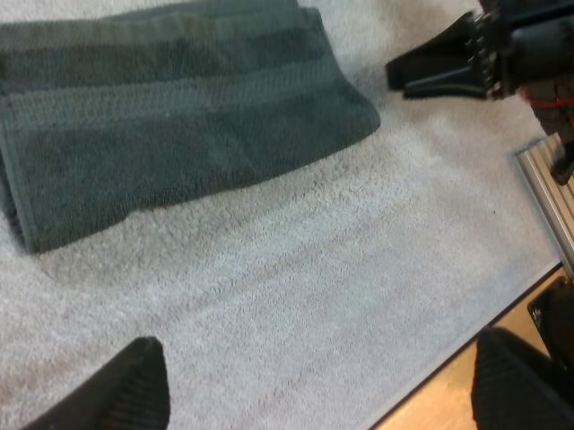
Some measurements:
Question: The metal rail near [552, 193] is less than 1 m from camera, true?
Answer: Yes.

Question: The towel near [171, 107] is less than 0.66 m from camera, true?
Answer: Yes.

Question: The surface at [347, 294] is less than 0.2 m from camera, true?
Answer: No.

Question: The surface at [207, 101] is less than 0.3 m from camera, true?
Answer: No.

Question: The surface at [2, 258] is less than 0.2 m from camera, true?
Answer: No.

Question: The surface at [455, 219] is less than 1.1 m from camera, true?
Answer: Yes.

